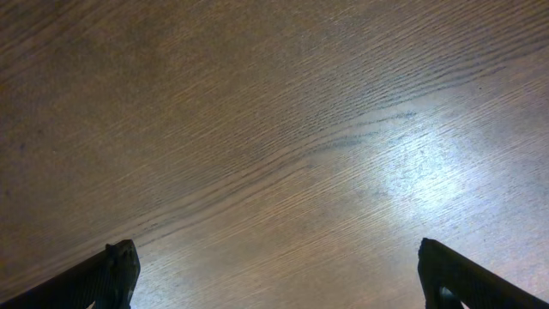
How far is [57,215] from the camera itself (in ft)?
0.777

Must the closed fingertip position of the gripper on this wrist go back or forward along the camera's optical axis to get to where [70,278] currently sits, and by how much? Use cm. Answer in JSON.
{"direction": "back", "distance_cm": 2.8}

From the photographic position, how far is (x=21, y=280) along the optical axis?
258 mm

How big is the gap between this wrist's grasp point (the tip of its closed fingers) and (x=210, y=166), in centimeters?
14.7

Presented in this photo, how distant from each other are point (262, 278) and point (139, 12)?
25.4 centimetres

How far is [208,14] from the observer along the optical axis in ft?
0.620

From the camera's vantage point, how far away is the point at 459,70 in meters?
0.217

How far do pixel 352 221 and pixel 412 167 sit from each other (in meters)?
0.073

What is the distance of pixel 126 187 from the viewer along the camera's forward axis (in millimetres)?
232

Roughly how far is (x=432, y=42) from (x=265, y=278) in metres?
0.256

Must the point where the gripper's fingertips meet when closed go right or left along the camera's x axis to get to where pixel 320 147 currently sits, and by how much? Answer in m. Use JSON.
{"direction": "right", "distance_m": 0.040}

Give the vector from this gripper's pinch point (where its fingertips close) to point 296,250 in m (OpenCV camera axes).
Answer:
(0.024, 0.059, 0.176)

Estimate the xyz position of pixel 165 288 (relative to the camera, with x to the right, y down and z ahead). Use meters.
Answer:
(-0.106, 0.135, 0.275)

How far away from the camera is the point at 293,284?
0.944ft

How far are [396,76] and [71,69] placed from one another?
9.42 inches

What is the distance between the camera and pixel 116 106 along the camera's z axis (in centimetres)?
20.7

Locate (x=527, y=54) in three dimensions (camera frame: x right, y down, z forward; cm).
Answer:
(20.0, -7.8, 21.7)

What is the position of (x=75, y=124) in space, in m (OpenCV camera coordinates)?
(-0.150, -0.022, 0.209)

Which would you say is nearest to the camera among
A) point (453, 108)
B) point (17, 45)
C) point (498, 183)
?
point (17, 45)

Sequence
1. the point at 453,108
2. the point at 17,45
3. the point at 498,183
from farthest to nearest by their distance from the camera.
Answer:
1. the point at 498,183
2. the point at 453,108
3. the point at 17,45

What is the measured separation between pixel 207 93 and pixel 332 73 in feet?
0.314

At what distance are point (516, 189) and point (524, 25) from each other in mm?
150

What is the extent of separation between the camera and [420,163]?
246mm

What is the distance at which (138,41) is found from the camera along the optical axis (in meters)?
0.192

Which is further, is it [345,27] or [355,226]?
[355,226]

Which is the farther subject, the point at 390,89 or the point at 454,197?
the point at 454,197
